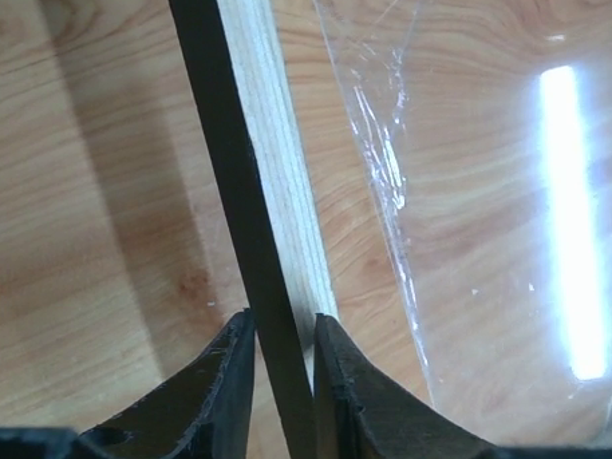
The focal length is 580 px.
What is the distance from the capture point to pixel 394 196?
0.239 meters

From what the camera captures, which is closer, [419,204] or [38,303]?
[38,303]

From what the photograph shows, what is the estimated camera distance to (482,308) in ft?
0.915

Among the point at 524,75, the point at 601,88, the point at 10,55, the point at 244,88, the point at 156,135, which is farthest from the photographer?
the point at 601,88

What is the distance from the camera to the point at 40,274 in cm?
16.7

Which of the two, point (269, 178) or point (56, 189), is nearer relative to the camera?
point (269, 178)

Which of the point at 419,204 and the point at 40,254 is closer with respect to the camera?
the point at 40,254

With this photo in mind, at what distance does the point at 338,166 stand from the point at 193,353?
3.45 inches

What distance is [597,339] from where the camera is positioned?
1.112ft

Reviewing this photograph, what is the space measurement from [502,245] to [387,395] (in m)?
0.207

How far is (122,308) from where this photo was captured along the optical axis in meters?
0.182

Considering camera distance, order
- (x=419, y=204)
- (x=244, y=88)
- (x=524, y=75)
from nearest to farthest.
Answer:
(x=244, y=88)
(x=419, y=204)
(x=524, y=75)

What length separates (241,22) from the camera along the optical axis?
12.6 centimetres

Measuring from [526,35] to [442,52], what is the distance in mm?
56

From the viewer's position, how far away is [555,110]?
291 millimetres

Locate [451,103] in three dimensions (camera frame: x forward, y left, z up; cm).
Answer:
(25.2, -6.2, 5.3)

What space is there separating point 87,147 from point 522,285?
0.219 meters

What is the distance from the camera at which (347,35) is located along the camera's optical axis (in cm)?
21.8

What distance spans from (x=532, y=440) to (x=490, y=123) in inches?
6.93

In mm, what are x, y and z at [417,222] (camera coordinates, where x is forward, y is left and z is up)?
(248, -47, 3)

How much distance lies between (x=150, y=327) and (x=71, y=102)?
7.4 centimetres

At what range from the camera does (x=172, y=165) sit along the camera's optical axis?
186 millimetres

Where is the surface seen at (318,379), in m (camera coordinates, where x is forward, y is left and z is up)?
(0.120, -0.002, -0.031)
